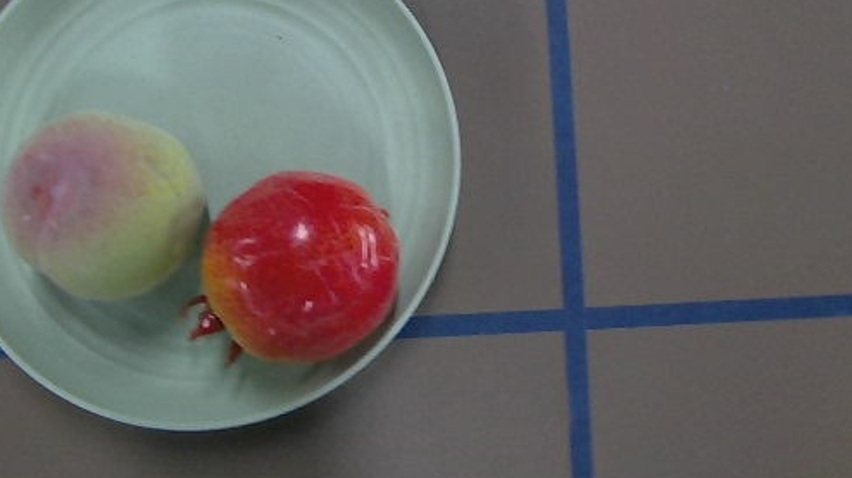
> Could you tell me the width of the red-orange round fruit @ (302, 252)?
[A] 76 mm
[B] 128 mm
[A]
> When you look at this photo, can you tell me which of the two, the mint green plate @ (230, 31) or the red-orange round fruit @ (302, 252), is positioned farther away from the camera that took it?
[A] the mint green plate
[B] the red-orange round fruit
[A]
